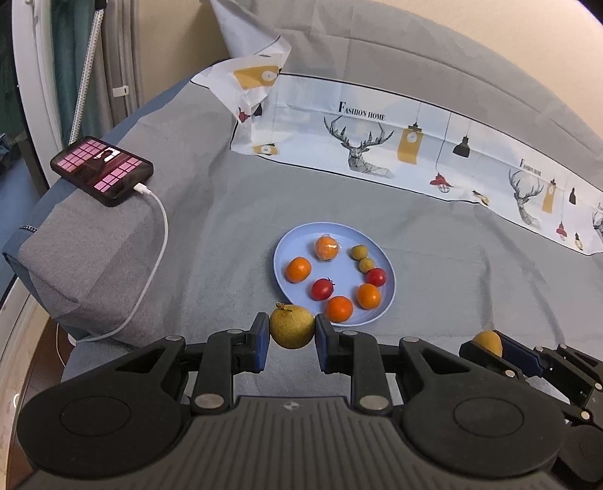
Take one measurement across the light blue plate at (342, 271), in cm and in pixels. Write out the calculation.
True span: about 19.7 cm
Opposite edges: (277, 244), (392, 301)
Span in pixels = sqrt((392 - 277)^2 + (301 - 244)^2) = 128 px
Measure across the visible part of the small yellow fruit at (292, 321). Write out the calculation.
True span: about 2.2 cm
Opposite edges: (288, 348), (295, 305)
Span in pixels = sqrt((295 - 288)^2 + (348 - 305)^2) = 44 px
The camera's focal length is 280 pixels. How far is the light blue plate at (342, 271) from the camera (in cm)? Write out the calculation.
Depth = focal length * true span / span in pixels = 280 * 19.7 / 128 = 43.1 cm
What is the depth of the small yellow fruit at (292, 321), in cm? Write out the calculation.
Depth = focal length * true span / span in pixels = 280 * 2.2 / 44 = 14.0 cm
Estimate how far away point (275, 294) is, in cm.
39.8
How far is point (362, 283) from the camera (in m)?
0.435
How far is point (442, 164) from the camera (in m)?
0.706
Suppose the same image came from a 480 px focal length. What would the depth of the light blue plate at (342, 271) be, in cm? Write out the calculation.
Depth = focal length * true span / span in pixels = 480 * 19.7 / 128 = 73.9 cm
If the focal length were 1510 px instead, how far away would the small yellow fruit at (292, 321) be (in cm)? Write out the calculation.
Depth = focal length * true span / span in pixels = 1510 * 2.2 / 44 = 75.5 cm
